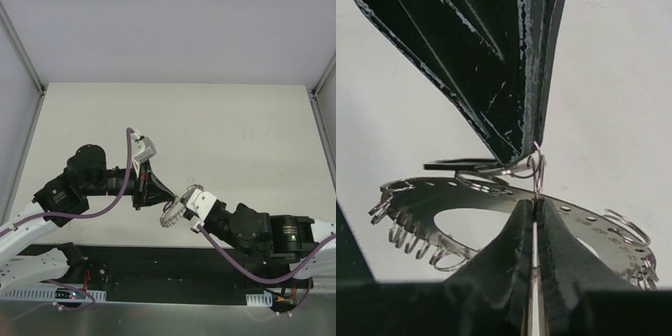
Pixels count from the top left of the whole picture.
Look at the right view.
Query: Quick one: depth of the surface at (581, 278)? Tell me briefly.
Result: The estimated depth of the surface at (581, 278) from the camera is 0.079 metres.
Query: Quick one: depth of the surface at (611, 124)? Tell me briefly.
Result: The estimated depth of the surface at (611, 124) from the camera is 0.557 metres.
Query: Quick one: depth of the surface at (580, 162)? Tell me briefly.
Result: The estimated depth of the surface at (580, 162) from the camera is 0.516 metres.
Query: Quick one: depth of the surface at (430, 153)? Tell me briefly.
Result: The estimated depth of the surface at (430, 153) from the camera is 0.464 metres.
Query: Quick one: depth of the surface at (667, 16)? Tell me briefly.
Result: The estimated depth of the surface at (667, 16) from the camera is 0.705 metres.
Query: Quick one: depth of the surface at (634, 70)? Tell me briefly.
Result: The estimated depth of the surface at (634, 70) from the camera is 0.619 metres.
